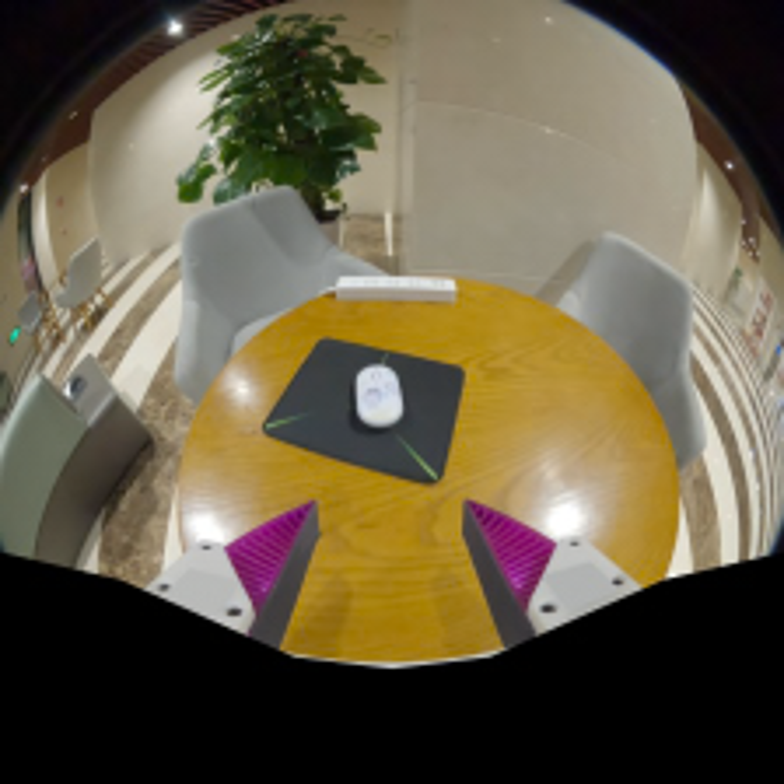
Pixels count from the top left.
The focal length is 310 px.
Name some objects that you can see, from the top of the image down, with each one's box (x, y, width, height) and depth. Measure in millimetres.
1. gray chair: [175, 186, 210, 216]; 939 mm
2. white power strip: [336, 276, 122, 25]; 574 mm
3. black mouse pad: [262, 340, 204, 143]; 406 mm
4. white computer mouse: [357, 364, 45, 63]; 393 mm

